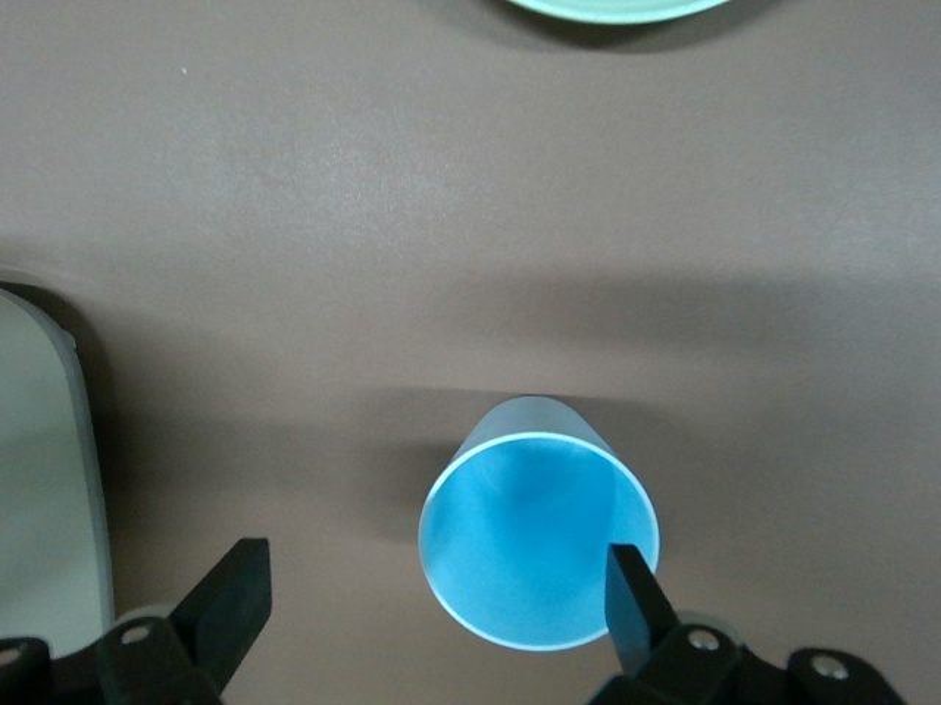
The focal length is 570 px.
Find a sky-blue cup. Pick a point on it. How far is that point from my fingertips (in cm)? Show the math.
Where the fingertips would meet: pixel (439, 574), depth ~ 16.4 cm
Sky-blue cup: pixel (524, 513), depth ~ 25.7 cm
Ahead = object depth - fingertip depth = 25.7 - 16.4 = 9.3 cm
Right of the fingertips ~ 3.2 cm
Down from the fingertips ~ 0.8 cm
Total distance = sqrt(ahead**2 + right**2 + down**2) = sqrt(9.3**2 + 3.2**2 + 0.8**2) = 9.9 cm
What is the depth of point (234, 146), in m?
0.245
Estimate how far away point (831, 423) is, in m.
0.249
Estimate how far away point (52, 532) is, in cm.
23.8
